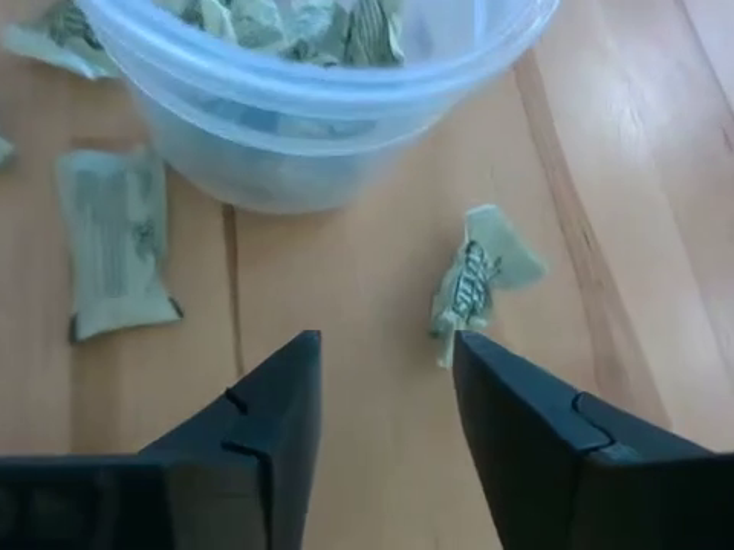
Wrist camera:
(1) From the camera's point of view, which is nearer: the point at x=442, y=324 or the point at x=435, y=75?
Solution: the point at x=435, y=75
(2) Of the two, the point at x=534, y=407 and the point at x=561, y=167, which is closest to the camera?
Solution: the point at x=534, y=407
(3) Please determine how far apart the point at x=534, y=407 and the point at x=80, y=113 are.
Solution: 15.4 cm
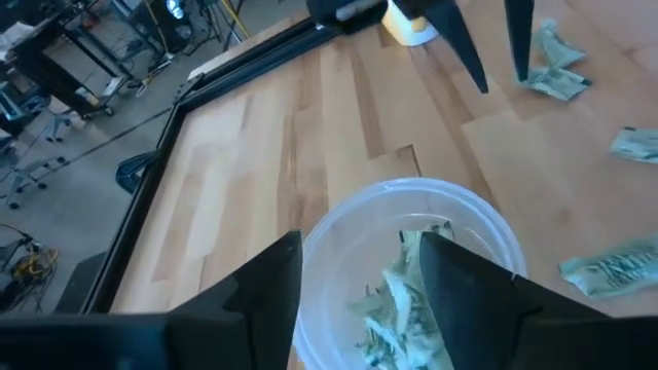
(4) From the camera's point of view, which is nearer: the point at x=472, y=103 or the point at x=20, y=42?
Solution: the point at x=472, y=103
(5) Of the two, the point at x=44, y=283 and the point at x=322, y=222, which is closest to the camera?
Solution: the point at x=322, y=222
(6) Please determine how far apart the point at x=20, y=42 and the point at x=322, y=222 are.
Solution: 422.9 cm
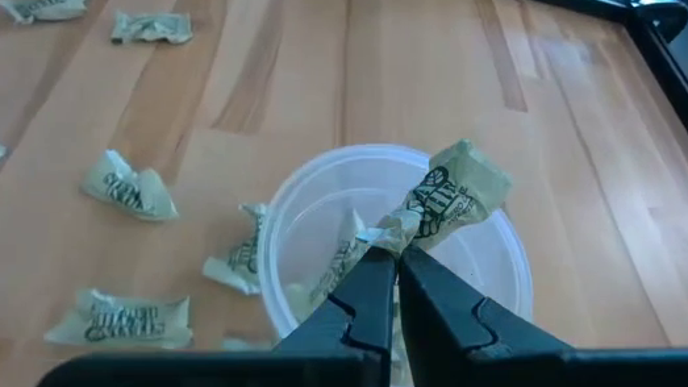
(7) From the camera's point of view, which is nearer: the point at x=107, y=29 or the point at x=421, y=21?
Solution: the point at x=107, y=29
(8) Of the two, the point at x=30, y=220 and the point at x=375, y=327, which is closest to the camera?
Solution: the point at x=375, y=327
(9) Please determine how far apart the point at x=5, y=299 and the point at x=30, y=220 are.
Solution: 4.2 cm
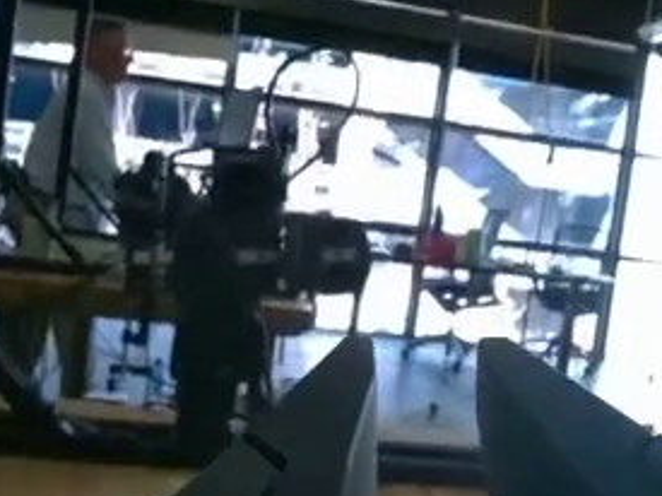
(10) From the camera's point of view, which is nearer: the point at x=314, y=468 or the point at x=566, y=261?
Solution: the point at x=314, y=468
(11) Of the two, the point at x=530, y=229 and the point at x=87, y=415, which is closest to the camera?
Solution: the point at x=87, y=415
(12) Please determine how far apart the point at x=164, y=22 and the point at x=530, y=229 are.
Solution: 263.6 cm
